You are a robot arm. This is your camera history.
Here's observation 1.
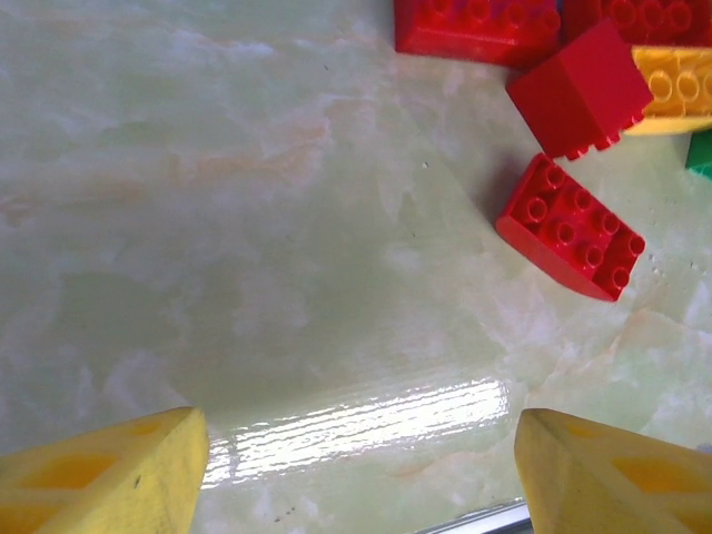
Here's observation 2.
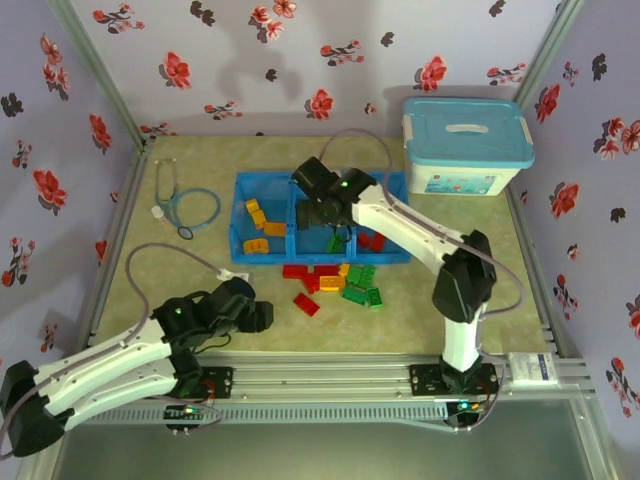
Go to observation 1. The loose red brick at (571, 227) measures 4 centimetres across.
